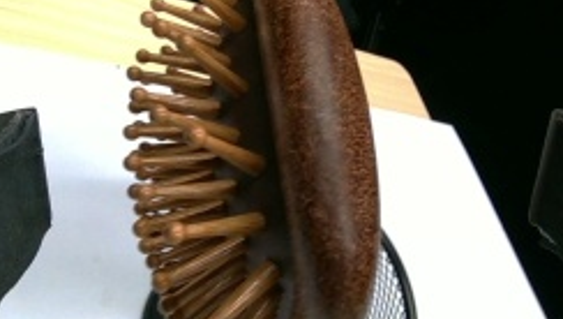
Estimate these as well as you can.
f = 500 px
point [504, 61] camera distance: 1.181 m
camera range to point [192, 290]: 0.082 m
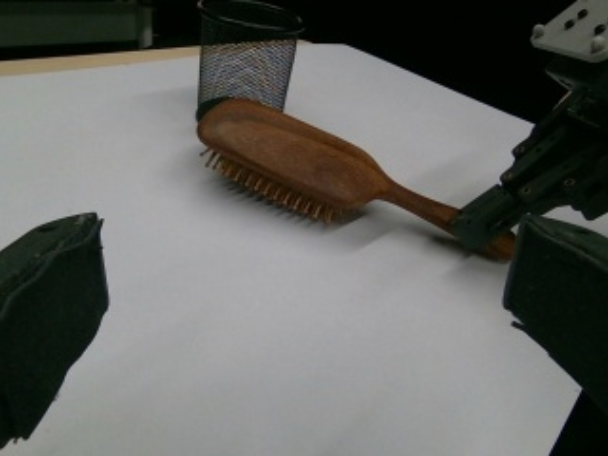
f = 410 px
point [470, 209] camera distance: 0.274 m
camera range to point [504, 247]: 0.298 m
